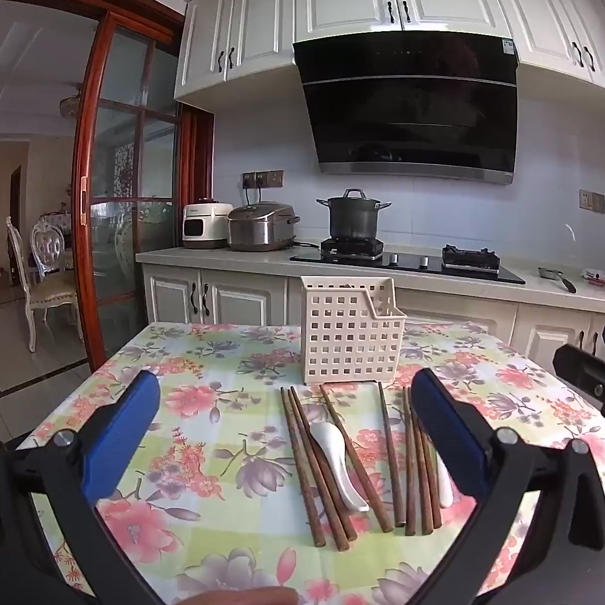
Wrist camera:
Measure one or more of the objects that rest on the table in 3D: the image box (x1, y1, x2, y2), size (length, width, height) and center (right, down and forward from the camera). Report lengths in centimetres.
white spoon: [310, 422, 370, 512], [12.6, 2.9, 1.9], [4.0, 16.2, 27.2] cm

